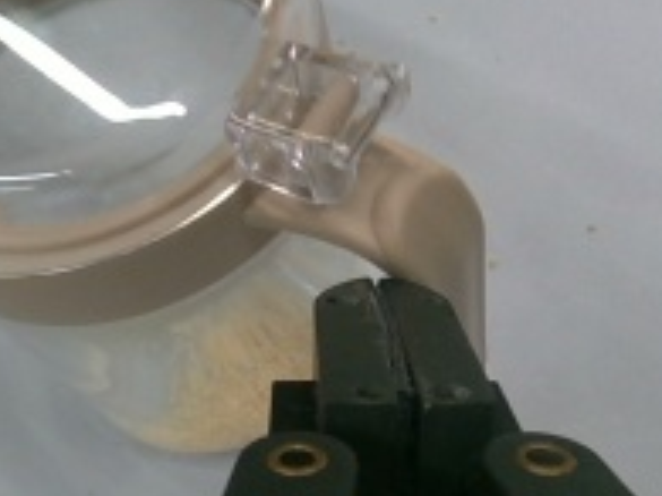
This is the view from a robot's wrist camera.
camera range to pixel (589, 487) - 66 mm
d(pixel (327, 86), pixel (439, 39)) - 151 mm
pixel (392, 307) range from camera - 97 mm
closer to camera (pixel (436, 90) vs pixel (327, 86)) - pixel (327, 86)
Euclidean pixel (487, 263)–pixel (405, 436) - 116 mm
camera-to-pixel (405, 436) distance - 77 mm
range to pixel (439, 39) - 231 mm
measured depth of pixel (487, 263) - 188 mm
